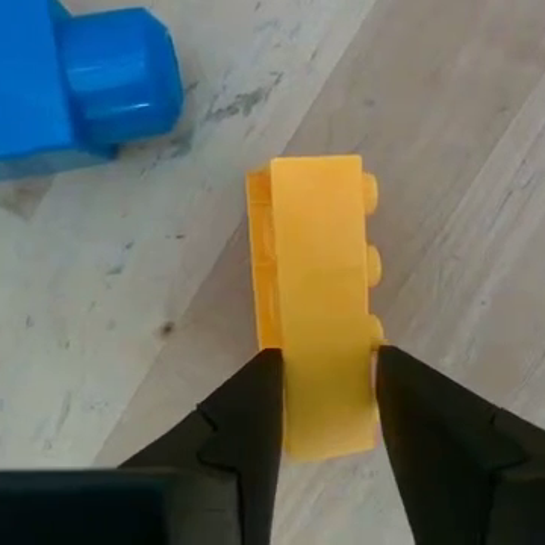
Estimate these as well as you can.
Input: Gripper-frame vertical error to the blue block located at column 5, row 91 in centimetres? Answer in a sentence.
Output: Moving 5.7 cm up aligns it.
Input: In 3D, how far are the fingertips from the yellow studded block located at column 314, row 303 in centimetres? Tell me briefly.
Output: My estimate: 1.5 cm.
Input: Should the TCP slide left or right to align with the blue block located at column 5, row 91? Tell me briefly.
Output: Left!
